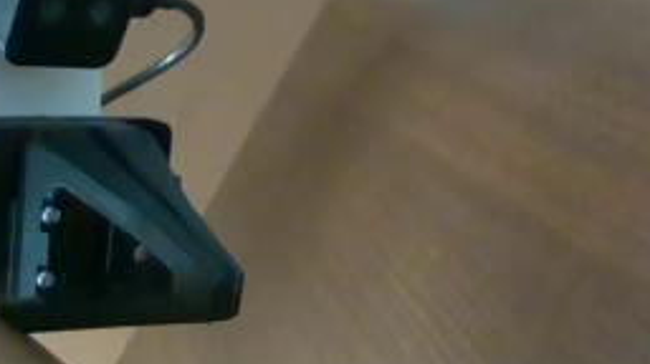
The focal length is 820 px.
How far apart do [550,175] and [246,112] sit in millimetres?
503

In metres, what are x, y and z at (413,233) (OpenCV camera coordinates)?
(0.050, 0.031, 0.513)

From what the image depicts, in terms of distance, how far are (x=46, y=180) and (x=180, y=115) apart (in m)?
0.653

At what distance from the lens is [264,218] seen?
740 millimetres

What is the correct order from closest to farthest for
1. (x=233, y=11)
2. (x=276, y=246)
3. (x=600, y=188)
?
(x=600, y=188), (x=276, y=246), (x=233, y=11)

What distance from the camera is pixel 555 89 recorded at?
463 mm

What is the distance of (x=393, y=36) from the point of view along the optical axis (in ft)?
2.245

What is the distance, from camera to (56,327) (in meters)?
0.242

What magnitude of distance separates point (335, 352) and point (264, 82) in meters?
0.428

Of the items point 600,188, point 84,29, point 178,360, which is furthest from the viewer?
point 178,360

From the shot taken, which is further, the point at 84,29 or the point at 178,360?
the point at 178,360

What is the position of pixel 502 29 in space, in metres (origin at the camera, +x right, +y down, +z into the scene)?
(0.106, -0.095, 0.544)

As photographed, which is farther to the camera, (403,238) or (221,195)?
(221,195)

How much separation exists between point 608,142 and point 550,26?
11.3 centimetres

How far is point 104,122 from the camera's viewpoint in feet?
0.867

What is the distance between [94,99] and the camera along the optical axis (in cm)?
27.3

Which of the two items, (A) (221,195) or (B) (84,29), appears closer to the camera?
(B) (84,29)

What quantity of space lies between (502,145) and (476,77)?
2.87 inches

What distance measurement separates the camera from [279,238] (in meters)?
0.688

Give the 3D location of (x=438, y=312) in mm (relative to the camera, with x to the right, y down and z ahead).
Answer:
(57, 69, 452)

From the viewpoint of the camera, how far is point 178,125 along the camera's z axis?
0.886 metres

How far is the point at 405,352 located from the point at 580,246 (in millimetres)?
117

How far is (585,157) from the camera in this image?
41.7 centimetres
